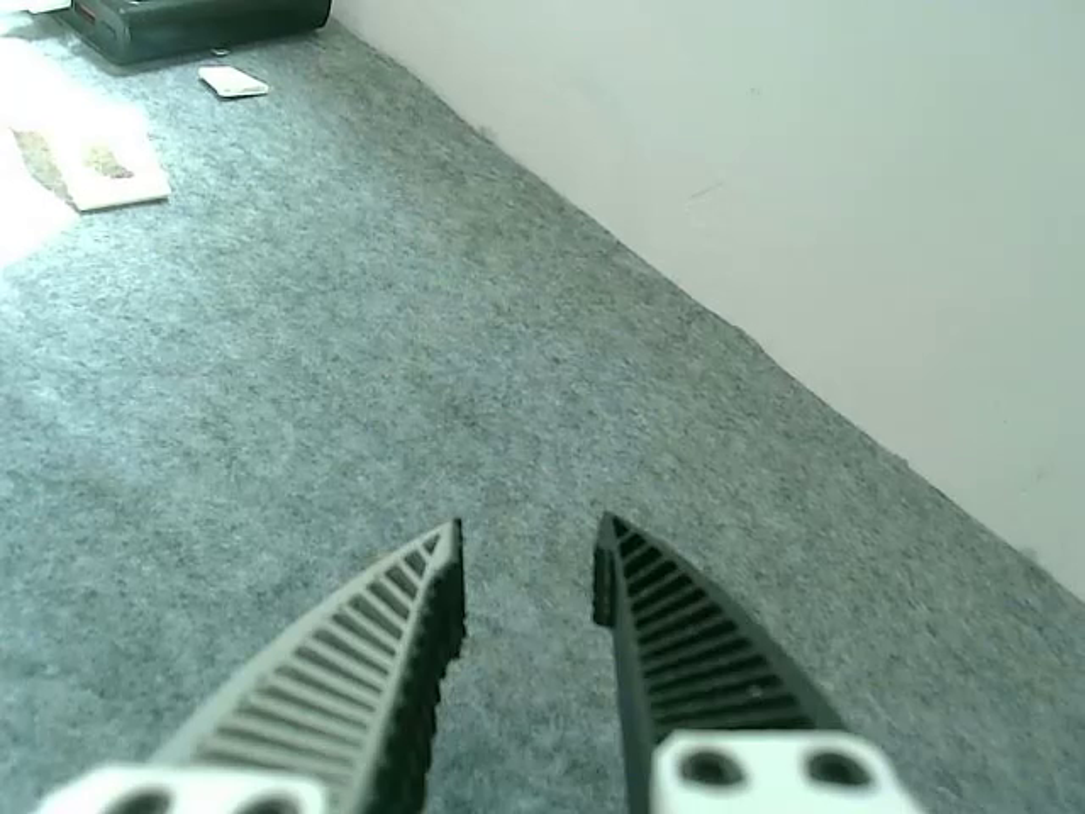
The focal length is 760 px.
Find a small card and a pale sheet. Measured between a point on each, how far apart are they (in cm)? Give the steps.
Small card: at (233, 80), depth ≈ 38.6 cm
Pale sheet: at (95, 167), depth ≈ 30.7 cm
Difference in the image plane ≈ 7.2 cm
Depth difference = 38.6 - 30.7 = 7.9 cm
Total distance = √(difference in the image plane² + depth difference²) = √(7.2² + 7.9²) = 10.7 cm
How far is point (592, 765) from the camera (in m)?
0.229
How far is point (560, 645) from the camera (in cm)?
25.2
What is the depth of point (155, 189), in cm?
31.4
